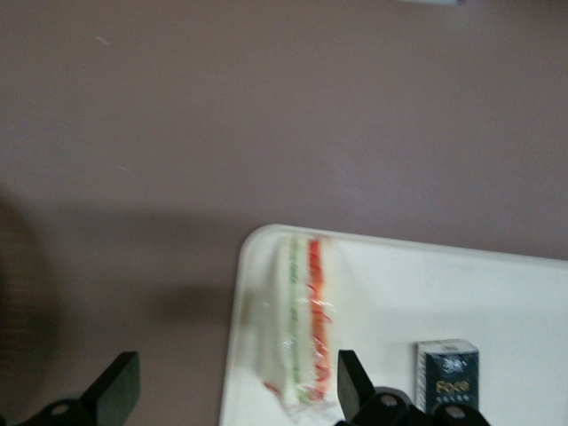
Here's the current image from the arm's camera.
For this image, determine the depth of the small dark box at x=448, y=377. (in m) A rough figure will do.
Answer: 0.33m
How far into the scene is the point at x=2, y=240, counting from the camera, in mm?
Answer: 322mm
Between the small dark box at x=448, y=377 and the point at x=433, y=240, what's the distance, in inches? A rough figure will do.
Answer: 5in
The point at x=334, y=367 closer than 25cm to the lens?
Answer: no
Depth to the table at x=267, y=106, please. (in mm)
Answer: 337mm
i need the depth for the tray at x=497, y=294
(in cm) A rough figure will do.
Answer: 35cm
